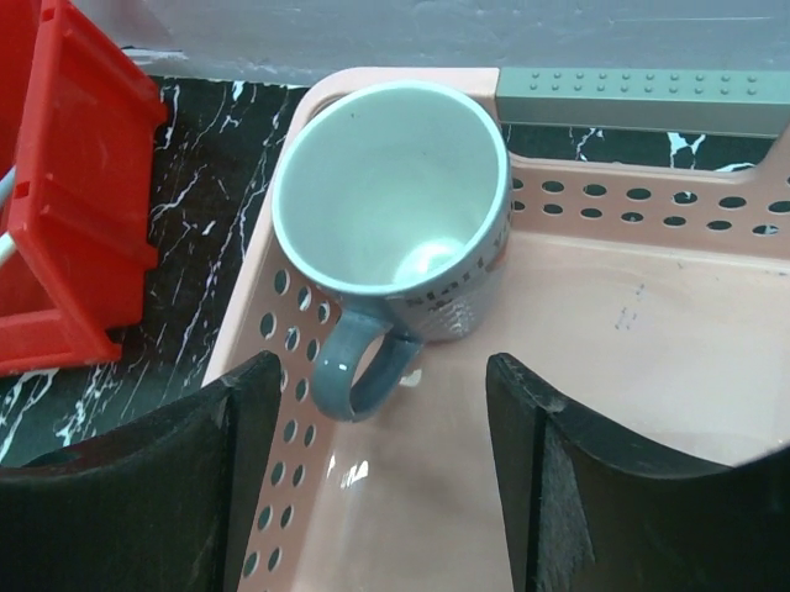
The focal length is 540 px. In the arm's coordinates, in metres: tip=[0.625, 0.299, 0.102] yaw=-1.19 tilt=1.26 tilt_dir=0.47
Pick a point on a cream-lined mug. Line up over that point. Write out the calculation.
Cream-lined mug: pixel (390, 179)
Where the gripper would land: (436, 410)
Offset right in the picture: about 0.003 m
Offset up in the picture: about 0.061 m
Picture right, in the arm's axes = (cos(yaw), sin(yaw)) = (cos(-1.19), sin(-1.19)) = (0.372, -0.928)
Picture up, in the arm's axes = (-sin(yaw), cos(yaw)) = (0.928, 0.372)
Move = offset right * picture right + offset up * picture up = 0.003 * (0.372, -0.928) + 0.061 * (0.928, 0.372) = (0.058, 0.020) m
New position = tip + move = (0.625, 0.299) + (0.058, 0.020) = (0.683, 0.319) m
Length of the move = sqrt(0.058^2 + 0.020^2) = 0.061 m
Already lined up (within 0.02 m)? 0.061 >= 0.02, so no
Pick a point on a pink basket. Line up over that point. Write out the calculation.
Pink basket: pixel (728, 326)
Where the gripper would land: (436, 410)
Offset right in the picture: about 0.112 m
Offset up in the picture: about 0.023 m
Picture right, in the arm's axes = (cos(yaw), sin(yaw)) = (cos(-1.19), sin(-1.19)) = (0.372, -0.928)
Picture up, in the arm's axes = (-sin(yaw), cos(yaw)) = (0.928, 0.372)
Move = offset right * picture right + offset up * picture up = 0.112 * (0.372, -0.928) + 0.023 * (0.928, 0.372) = (0.063, -0.095) m
New position = tip + move = (0.625, 0.299) + (0.063, -0.095) = (0.688, 0.204) m
Length of the move = sqrt(0.063^2 + (-0.095)^2) = 0.114 m
Already lined up (within 0.02 m)? 0.114 >= 0.02, so no
